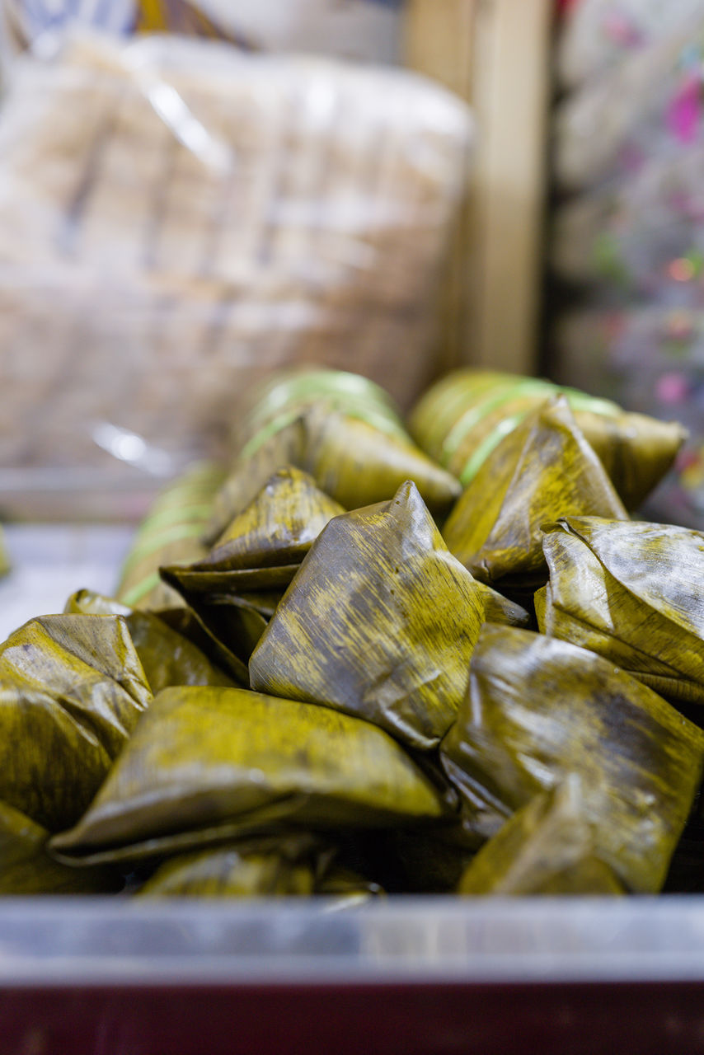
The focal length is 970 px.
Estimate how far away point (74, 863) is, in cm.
22.0
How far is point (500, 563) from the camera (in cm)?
28.9
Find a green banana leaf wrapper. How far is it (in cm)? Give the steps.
Location: (245, 776)
Edge pixels: (52, 843), (410, 761)
Apparent size = sqrt((410 - 52)^2 + (843 - 761)^2) = 367 px
Actual size: about 8.3 cm
Distance = focal length * actual size / apparent size = 970 * 8.3 / 367 = 21.9 cm
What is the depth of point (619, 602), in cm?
25.4
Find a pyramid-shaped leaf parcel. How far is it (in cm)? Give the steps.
Location: (380, 624)
Edge pixels: (330, 704), (437, 528)
Apparent size = sqrt((437 - 330)^2 + (704 - 528)^2) = 206 px
Actual size: about 5.5 cm
Distance = focal length * actual size / apparent size = 970 * 5.5 / 206 = 25.9 cm
